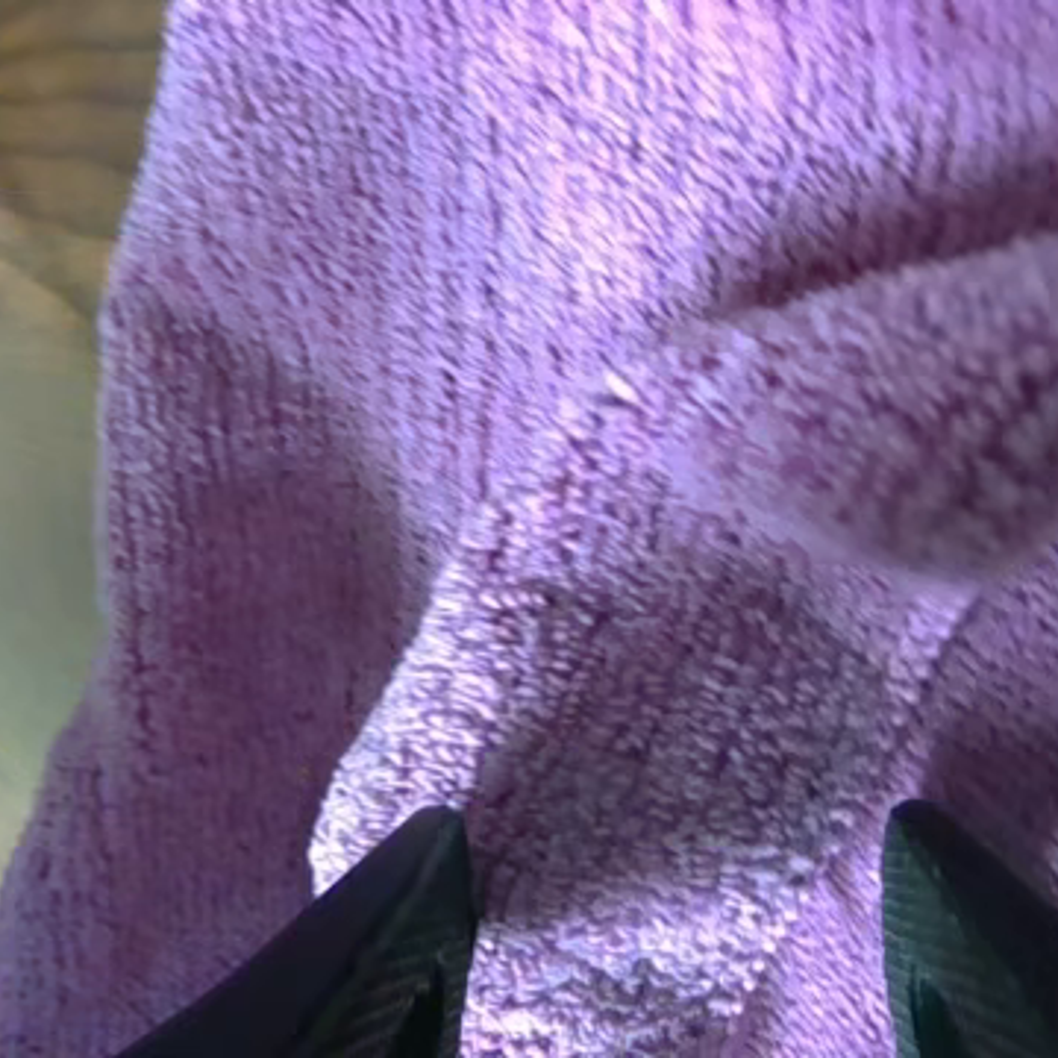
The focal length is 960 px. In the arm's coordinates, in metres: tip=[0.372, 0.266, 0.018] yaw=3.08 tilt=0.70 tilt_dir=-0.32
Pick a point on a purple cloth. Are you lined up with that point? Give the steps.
Purple cloth: pixel (827, 409)
Spot straight below the gripper: (703, 844)
Error right in the image ≈ 0.010 m
Error up in the image ≈ 0.047 m
Image right, in the arm's axes = (cos(yaw), sin(yaw)) = (cos(3.08), sin(3.08)) = (-0.998, 0.062)
Image up, in the arm's axes = (-sin(yaw), cos(yaw)) = (-0.062, -0.998)
Move = error right × image right + error up × image up = 0.010 × (-0.998, 0.062) + 0.047 × (-0.062, -0.998) = (-0.013, -0.046) m
New position = tip + move = (0.372, 0.266) + (-0.013, -0.046) = (0.359, 0.220) m
Length of the move = √((-0.013)² + (-0.046)²) = 0.048 m
Lined up (within 0.02 m)? 0.048 ≥ 0.02, so no
